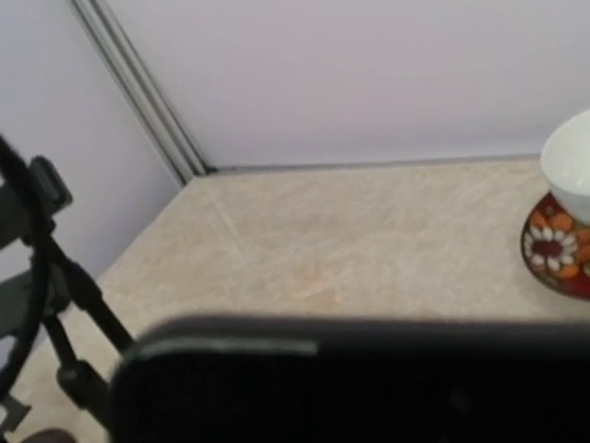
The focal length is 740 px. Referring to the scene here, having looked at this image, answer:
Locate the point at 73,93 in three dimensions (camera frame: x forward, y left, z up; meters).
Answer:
(0.869, 0.268, 0.154)

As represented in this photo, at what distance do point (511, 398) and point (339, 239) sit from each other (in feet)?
1.989

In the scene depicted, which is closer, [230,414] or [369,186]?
[230,414]

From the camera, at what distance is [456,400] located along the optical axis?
80mm

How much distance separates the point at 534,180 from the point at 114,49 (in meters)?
0.538

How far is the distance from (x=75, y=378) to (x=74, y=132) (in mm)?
513

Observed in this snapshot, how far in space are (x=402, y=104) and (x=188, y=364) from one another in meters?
0.675

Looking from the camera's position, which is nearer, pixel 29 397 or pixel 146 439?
pixel 146 439

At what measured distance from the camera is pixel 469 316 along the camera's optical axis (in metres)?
0.526

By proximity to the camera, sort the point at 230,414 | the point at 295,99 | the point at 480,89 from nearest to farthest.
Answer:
the point at 230,414 < the point at 480,89 < the point at 295,99

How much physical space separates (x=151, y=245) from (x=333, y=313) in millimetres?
324

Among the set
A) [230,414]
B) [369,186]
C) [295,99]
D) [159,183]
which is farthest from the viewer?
[159,183]

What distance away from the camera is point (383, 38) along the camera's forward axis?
0.690m

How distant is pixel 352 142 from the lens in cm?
81.0

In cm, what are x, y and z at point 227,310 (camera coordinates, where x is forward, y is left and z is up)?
(67.5, 6.2, -8.2)

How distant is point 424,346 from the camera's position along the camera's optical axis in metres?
0.081

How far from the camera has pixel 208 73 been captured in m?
0.858

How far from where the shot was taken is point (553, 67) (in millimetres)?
611

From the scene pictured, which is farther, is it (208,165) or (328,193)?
(208,165)

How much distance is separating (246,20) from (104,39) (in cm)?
21.5

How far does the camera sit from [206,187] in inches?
35.75

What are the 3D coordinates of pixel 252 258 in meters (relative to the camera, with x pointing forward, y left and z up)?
(0.728, 0.042, -0.036)

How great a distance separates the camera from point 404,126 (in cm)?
75.2
